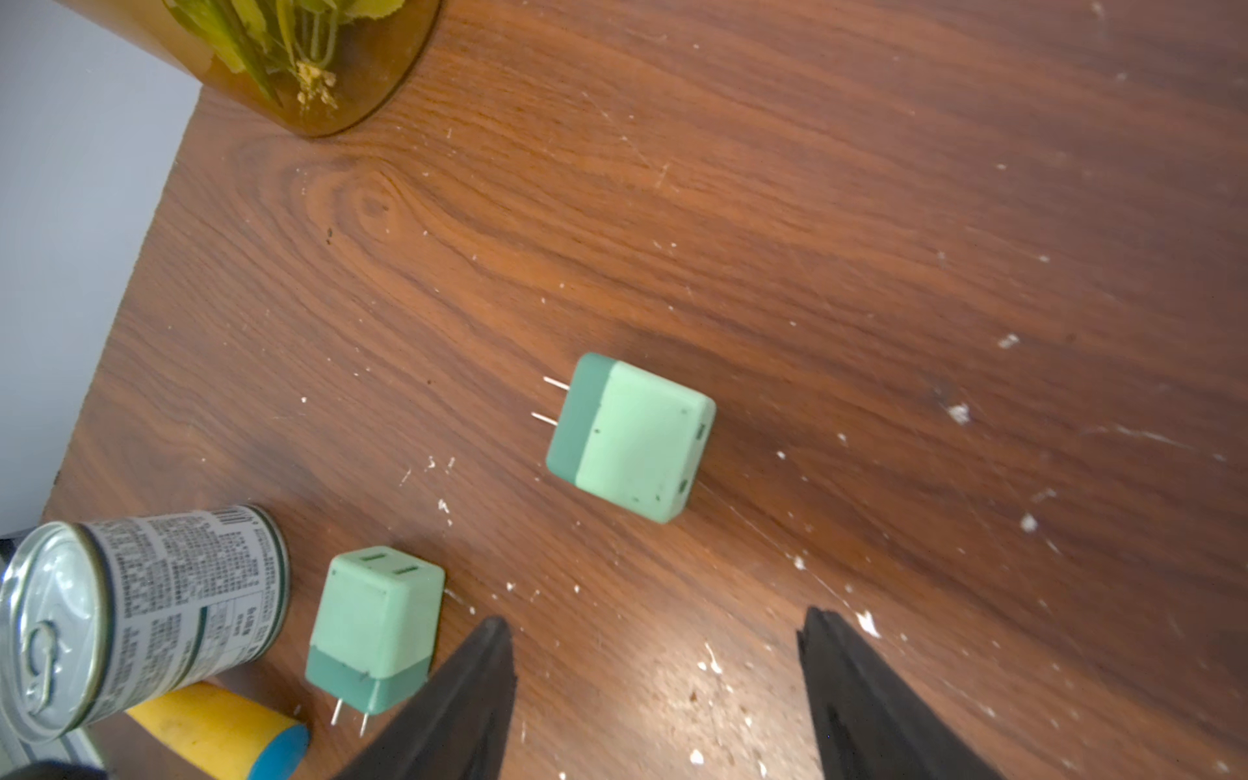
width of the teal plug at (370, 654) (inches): 1.8
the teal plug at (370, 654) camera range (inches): 6.4
